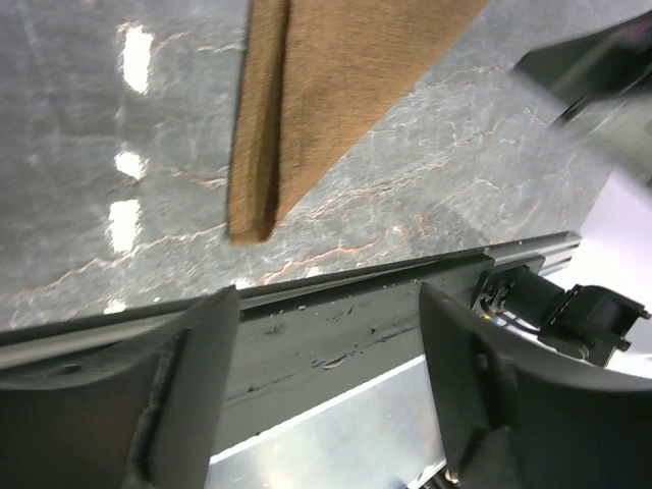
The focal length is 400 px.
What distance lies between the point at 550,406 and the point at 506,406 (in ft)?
0.055

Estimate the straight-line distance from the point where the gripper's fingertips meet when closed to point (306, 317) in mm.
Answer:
136

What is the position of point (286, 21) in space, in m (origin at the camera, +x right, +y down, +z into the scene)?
(-0.019, -0.095, 0.168)

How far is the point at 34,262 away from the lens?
149mm

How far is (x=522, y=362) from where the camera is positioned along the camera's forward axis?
7.9 centimetres

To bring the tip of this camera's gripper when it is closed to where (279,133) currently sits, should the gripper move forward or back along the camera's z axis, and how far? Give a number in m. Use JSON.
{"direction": "forward", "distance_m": 0.040}

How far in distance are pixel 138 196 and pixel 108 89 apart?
0.042 metres

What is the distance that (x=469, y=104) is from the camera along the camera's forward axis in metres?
0.288

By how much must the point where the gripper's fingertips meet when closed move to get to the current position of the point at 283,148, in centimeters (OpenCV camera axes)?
(-2.1, -6.4, 3.8)

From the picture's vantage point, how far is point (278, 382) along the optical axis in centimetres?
29.2

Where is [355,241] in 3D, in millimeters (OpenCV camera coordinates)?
(16, -3, 277)

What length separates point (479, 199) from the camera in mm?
373

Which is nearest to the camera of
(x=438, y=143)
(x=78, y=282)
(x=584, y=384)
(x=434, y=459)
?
(x=584, y=384)

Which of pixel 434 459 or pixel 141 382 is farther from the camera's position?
pixel 434 459

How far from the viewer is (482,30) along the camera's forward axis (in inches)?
10.12

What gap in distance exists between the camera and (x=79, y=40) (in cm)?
12.7

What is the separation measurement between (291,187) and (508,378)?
14.4cm

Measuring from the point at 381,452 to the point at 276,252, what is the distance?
429mm

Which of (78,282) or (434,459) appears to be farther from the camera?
(434,459)

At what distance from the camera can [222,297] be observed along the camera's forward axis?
13.3 cm

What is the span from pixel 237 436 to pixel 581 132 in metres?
0.284

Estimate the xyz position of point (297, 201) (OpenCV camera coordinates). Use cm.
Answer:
(-1.7, -2.3, 20.6)

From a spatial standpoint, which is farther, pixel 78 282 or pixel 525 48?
pixel 525 48

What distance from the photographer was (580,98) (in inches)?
8.57

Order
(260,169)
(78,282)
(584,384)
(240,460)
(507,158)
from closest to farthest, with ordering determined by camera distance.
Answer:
(584,384), (78,282), (260,169), (240,460), (507,158)

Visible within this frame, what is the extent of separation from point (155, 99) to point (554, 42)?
1.071 feet

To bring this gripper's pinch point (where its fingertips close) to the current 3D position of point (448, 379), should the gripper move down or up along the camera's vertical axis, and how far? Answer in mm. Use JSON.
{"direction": "down", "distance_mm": 20}
